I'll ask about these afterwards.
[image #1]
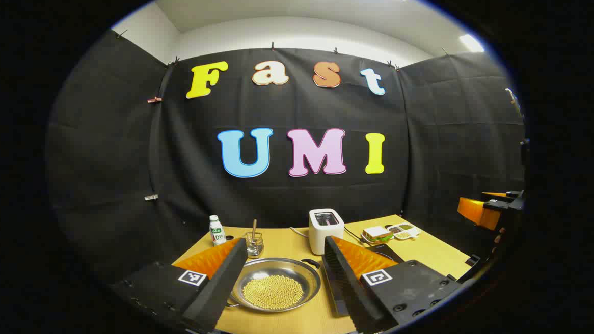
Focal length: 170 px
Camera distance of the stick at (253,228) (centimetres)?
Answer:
64.8
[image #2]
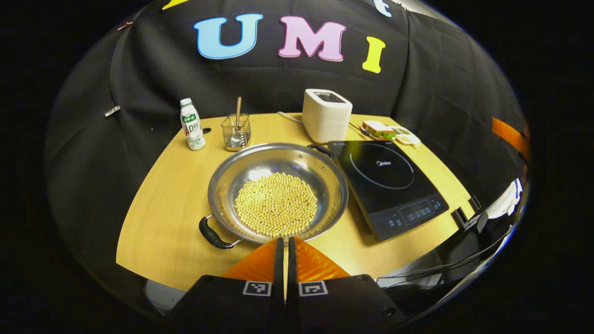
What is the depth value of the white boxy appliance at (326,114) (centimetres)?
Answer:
46.7
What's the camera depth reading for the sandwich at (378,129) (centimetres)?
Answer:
57.4
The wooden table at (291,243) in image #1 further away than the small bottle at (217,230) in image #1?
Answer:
Yes
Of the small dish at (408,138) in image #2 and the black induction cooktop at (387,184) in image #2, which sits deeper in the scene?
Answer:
small dish
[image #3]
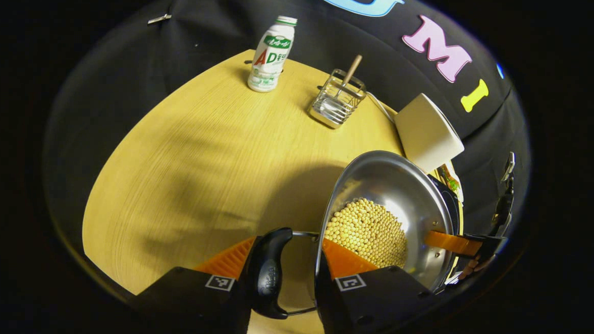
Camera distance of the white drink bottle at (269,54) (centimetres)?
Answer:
22.2
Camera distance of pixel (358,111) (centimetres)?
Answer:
40.7
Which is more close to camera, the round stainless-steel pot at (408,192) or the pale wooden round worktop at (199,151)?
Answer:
pale wooden round worktop
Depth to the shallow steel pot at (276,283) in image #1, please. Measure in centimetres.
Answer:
40.4
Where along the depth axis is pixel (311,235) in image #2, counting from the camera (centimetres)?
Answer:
23.4
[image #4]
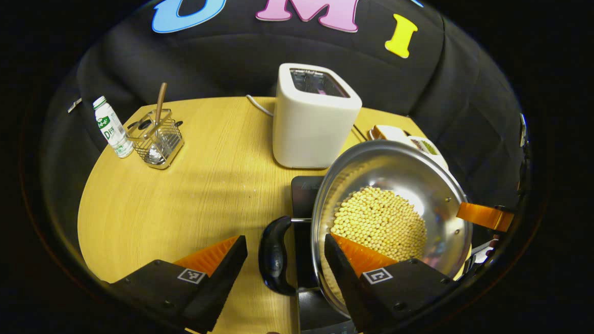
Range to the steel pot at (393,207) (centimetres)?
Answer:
21.3
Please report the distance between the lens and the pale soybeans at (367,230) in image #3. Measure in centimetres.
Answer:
19.3
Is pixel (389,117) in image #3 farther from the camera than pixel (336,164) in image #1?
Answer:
No
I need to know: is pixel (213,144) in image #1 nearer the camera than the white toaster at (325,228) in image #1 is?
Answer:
No
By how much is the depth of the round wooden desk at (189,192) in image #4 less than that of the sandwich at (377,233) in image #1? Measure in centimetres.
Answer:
35.9
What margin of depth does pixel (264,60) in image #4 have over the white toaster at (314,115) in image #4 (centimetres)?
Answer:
24.6
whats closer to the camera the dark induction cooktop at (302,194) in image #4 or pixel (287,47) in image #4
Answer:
dark induction cooktop at (302,194) in image #4
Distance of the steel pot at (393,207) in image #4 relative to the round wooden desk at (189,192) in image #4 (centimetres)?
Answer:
34.1
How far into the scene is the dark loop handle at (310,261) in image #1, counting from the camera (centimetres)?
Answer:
52.6
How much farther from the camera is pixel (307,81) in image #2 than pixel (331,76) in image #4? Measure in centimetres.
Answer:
47.8
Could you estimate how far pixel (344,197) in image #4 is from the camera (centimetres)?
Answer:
21.3
